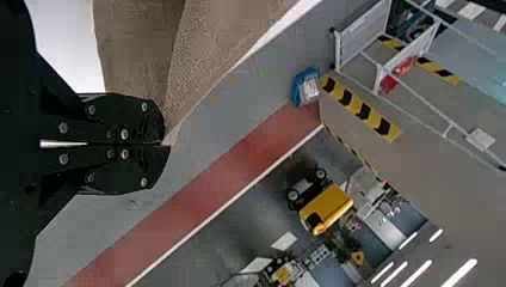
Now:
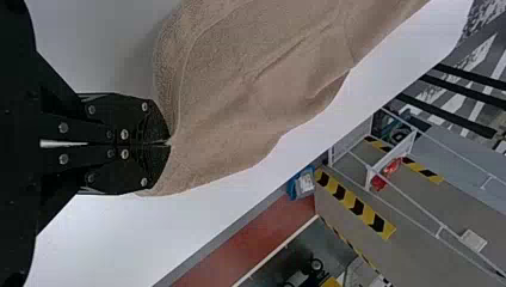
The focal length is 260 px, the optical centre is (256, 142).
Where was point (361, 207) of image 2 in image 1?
[367, 111]
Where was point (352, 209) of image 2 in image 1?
[358, 114]
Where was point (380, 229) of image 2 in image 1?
[385, 132]
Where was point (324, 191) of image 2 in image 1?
[329, 98]
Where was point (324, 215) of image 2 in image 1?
[328, 124]
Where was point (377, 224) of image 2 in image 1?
[383, 127]
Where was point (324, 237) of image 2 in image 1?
[328, 147]
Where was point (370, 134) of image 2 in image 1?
[384, 32]
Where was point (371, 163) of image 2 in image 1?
[383, 61]
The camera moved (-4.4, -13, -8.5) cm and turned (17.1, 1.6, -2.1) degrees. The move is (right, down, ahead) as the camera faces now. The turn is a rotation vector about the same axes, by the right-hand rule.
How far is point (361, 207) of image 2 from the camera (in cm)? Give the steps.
In image 1: (367, 111)
Lens distortion: small
With the camera's turn undone = (367, 111) rotated by (-17.1, -1.6, 2.1) degrees = (359, 193)
Parallax in y = 193 - 207 = -14 px
Pixels from centre = 193 - 142 = 51 px
Depth = (focal length × move down - pixels from centre × move ahead) / parallax = (260 × (-13) - 51 × (-8.5)) / (-14) = (-3380 - (-433.5)) / (-14) = -2946.5 / (-14) = 210.5 cm
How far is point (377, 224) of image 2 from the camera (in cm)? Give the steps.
In image 1: (383, 127)
Lens distortion: small
With the camera's turn undone = (383, 127) rotated by (-17.1, -1.6, 2.1) degrees = (377, 210)
Parallax in y = 210 - 224 = -14 px
Pixels from centre = 210 - 142 = 68 px
Depth = (focal length × move down - pixels from centre × move ahead) / parallax = (260 × (-13) - 68 × (-8.5)) / (-14) = (-3380 - (-578)) / (-14) = -2802 / (-14) = 200.1 cm
